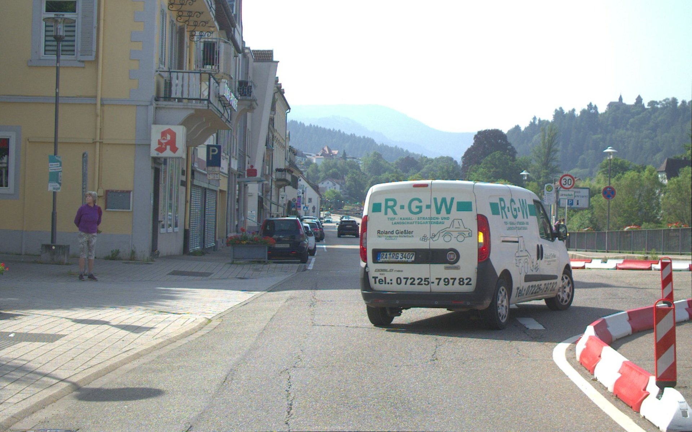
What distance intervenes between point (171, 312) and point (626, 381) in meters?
9.62

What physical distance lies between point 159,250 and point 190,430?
23365 mm

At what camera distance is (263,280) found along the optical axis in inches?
1008

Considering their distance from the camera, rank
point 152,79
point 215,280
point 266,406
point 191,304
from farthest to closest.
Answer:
point 152,79 → point 215,280 → point 191,304 → point 266,406

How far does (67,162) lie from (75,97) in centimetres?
299

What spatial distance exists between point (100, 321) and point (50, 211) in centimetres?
1668

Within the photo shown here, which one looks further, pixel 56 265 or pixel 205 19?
pixel 205 19

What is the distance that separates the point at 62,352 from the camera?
1235 centimetres

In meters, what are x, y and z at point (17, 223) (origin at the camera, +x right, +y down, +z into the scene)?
(-8.40, 0.30, 31.80)

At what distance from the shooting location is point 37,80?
104ft

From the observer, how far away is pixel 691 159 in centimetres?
889

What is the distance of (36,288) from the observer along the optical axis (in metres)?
21.1

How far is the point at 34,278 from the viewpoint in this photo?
23208mm

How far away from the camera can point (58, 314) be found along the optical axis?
16.5 m

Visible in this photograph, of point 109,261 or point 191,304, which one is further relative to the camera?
point 109,261

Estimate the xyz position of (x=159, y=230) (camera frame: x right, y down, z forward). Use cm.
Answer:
(-471, 48, 3147)

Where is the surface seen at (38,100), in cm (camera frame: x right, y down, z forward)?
(-785, -283, 3171)

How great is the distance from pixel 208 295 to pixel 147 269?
691cm

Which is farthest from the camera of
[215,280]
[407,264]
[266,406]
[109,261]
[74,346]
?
[109,261]

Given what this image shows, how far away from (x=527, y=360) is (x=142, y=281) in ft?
42.6

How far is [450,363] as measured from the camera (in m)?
12.1

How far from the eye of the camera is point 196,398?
32.4ft

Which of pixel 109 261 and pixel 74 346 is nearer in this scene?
pixel 74 346
